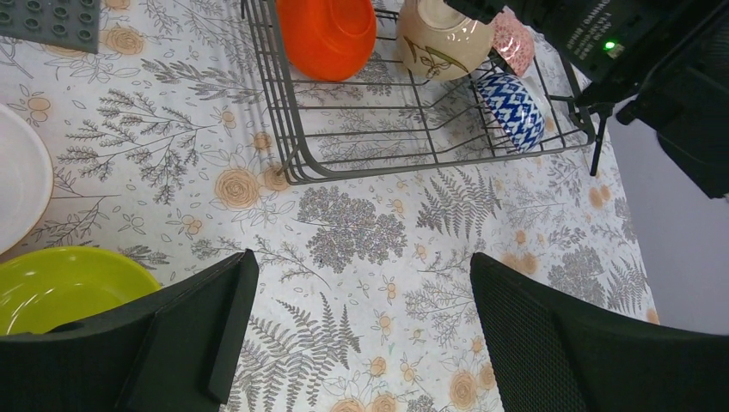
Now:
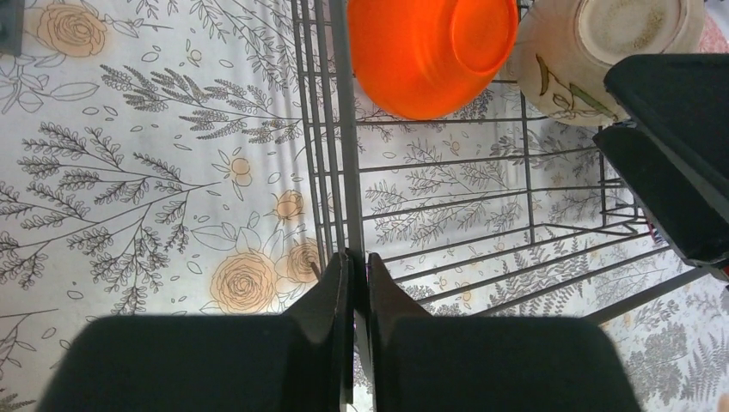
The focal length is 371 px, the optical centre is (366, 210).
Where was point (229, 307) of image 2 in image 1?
[228, 203]
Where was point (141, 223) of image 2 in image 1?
[168, 147]
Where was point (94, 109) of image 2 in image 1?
[138, 82]
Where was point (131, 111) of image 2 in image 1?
[159, 83]
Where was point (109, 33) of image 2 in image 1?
[145, 42]
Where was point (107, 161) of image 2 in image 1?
[147, 111]
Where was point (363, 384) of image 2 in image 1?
[329, 264]
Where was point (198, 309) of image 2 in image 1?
[207, 202]
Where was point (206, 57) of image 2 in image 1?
[201, 55]
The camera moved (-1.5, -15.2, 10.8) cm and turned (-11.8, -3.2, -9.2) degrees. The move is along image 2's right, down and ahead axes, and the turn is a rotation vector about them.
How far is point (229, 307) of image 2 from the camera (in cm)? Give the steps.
Match in image 1: (228, 203)
Lens distortion: small
Corrected for the turn = (228, 203) rotated by (11.8, 3.2, 9.2) degrees = (256, 105)
Disparity in y = 105 - 307 = -202 px
Pixels from centre = 105 - 210 = -105 px
Depth = (focal length * move down - pixels from centre * move ahead) / disparity = (371 * (-15.2) - (-105) * 10.8) / (-202) = (-5639.2 - (-1134)) / (-202) = -4505.2 / (-202) = 22.3 cm
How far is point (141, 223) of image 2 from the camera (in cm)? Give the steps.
Match in image 1: (168, 147)
Lens distortion: small
Corrected for the turn = (168, 147) rotated by (11.8, 3.2, 9.2) degrees = (201, 36)
Disparity in y = 36 - 223 = -187 px
Pixels from centre = 36 - 210 = -174 px
Depth = (focal length * move down - pixels from centre * move ahead) / disparity = (371 * (-15.2) - (-174) * 10.8) / (-187) = (-5639.2 - (-1879.2)) / (-187) = -3760 / (-187) = 20.1 cm
